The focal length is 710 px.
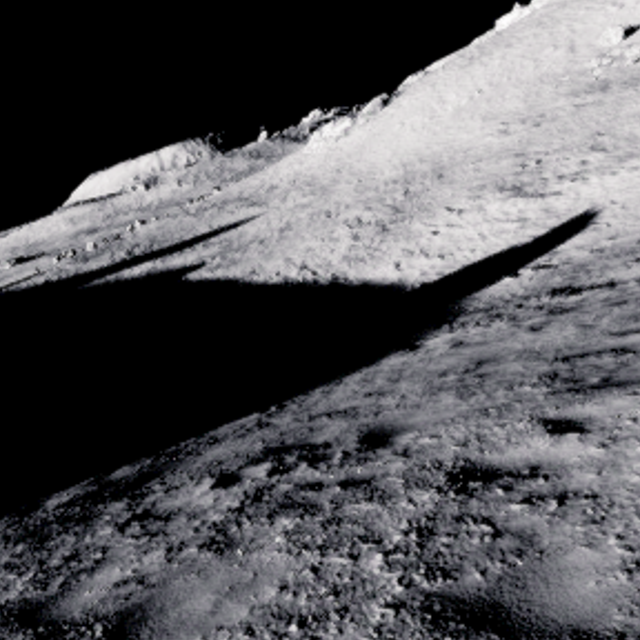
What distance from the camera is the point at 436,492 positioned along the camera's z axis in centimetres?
579

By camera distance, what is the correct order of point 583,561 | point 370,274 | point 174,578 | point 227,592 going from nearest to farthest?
1. point 583,561
2. point 227,592
3. point 174,578
4. point 370,274

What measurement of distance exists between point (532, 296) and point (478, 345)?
280 inches

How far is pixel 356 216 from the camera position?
5256 cm

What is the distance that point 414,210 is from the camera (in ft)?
155

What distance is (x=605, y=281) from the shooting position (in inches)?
690

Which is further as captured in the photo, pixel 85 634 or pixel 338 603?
pixel 85 634

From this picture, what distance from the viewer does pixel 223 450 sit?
11088mm

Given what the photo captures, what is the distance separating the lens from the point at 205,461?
1047cm

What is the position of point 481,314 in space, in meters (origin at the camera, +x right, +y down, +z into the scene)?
(4.72, -0.09, 21.17)

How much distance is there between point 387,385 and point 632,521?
850 centimetres

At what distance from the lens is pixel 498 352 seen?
12.3 meters

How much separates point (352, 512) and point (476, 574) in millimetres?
1891

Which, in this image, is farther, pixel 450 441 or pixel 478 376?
pixel 478 376

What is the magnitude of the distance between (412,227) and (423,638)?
41.2 m

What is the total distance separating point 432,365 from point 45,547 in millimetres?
7861

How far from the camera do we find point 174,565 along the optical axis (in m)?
5.93

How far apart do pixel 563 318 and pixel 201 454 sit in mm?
7215

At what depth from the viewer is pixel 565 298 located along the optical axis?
1725 centimetres

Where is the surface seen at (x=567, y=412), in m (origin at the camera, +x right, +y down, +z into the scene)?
(2.29, 0.88, 6.63)

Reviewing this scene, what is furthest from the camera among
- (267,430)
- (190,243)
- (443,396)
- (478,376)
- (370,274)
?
(190,243)

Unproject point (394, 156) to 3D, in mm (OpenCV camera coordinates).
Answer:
(7159, -15680, 70962)

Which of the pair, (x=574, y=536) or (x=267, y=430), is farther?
(x=267, y=430)
